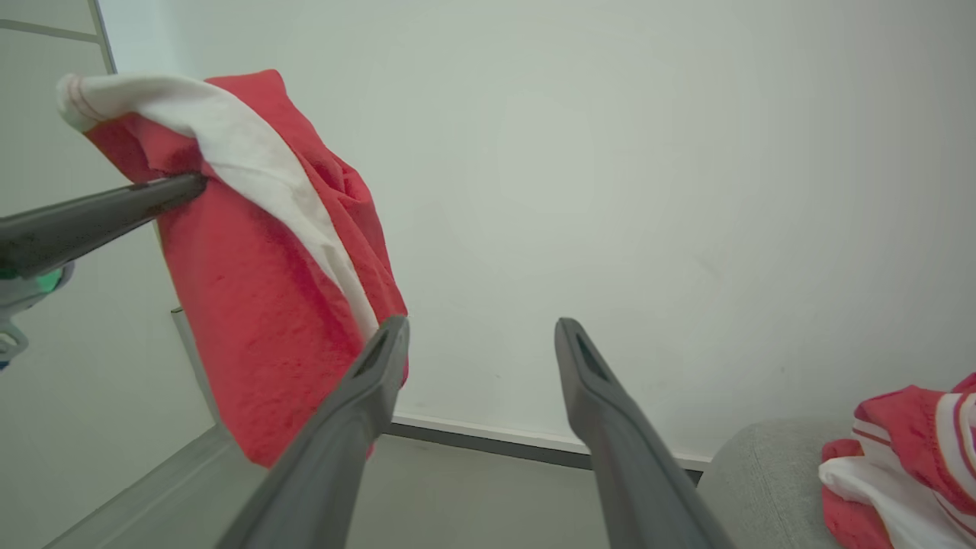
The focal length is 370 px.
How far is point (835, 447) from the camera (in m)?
0.299
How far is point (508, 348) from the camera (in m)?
0.721
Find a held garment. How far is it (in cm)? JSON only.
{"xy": [259, 304], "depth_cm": 16.9}
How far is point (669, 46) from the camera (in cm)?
47.4
